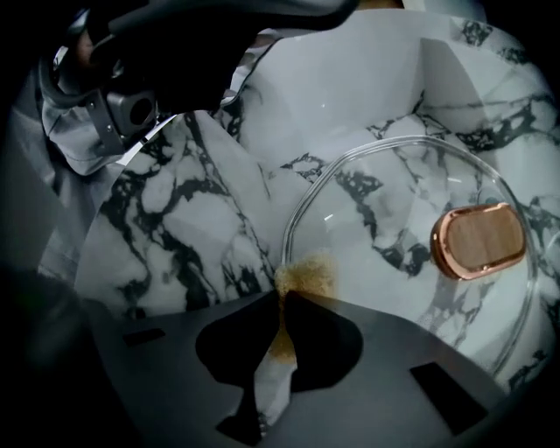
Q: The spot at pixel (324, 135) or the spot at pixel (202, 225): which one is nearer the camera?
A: the spot at pixel (202, 225)
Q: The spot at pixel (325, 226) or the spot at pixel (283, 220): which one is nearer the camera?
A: the spot at pixel (325, 226)
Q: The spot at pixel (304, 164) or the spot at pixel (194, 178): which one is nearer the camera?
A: the spot at pixel (194, 178)
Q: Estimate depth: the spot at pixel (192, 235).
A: 3.2 inches
